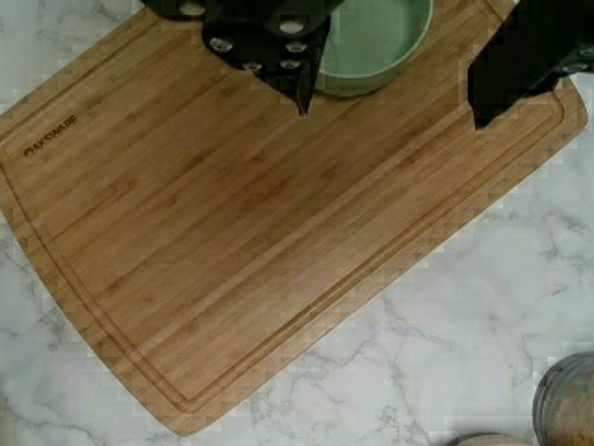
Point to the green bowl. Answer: (372,47)
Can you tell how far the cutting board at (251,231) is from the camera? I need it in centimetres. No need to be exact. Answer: Close to 44 cm.
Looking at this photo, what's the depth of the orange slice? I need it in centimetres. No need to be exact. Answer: This image doesn't seem to have an orange slice in it.
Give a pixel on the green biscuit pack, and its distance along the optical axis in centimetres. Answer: This photo doesn't show any green biscuit pack.
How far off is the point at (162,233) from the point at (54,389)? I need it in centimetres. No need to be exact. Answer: The distance is about 15 cm.
